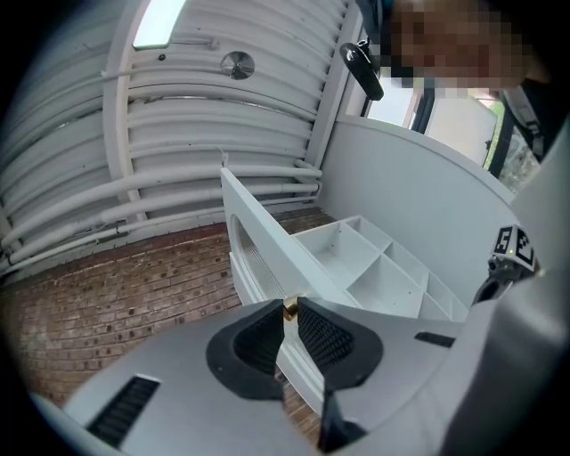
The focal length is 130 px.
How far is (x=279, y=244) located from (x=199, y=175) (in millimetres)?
887

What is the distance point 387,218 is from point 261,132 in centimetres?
146.2

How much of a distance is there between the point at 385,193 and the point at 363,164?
1.179ft

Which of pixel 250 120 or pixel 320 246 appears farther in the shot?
pixel 250 120

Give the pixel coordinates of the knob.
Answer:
(289, 310)

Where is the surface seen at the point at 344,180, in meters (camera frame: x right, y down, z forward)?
(0.639, -0.528, 1.364)

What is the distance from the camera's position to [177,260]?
694 mm

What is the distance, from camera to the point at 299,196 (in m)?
1.49

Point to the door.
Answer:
(267, 240)

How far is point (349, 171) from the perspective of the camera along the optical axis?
1.29 metres

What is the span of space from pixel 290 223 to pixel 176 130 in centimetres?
127.0

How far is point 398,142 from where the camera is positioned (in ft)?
2.75

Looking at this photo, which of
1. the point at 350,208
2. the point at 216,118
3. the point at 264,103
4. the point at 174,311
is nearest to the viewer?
the point at 174,311

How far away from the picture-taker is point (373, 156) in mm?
1056

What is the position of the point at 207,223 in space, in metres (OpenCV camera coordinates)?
(-0.650, -0.036, 1.017)

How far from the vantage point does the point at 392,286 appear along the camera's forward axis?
612mm

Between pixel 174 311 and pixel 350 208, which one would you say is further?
pixel 350 208

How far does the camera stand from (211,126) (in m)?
0.88

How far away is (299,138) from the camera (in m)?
1.40
